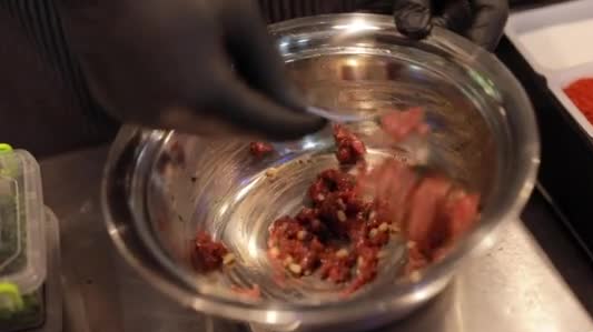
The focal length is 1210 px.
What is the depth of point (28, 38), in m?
0.943
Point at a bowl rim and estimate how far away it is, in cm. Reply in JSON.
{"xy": [355, 303], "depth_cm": 70.5}
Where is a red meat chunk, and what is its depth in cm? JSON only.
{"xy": [207, 253], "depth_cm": 81.5}
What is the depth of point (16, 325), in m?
0.844
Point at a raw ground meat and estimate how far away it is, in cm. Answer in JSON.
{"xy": [371, 223], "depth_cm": 84.5}
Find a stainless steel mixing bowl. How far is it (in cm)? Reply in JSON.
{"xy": [259, 194], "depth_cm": 89.1}
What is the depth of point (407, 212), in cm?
82.5
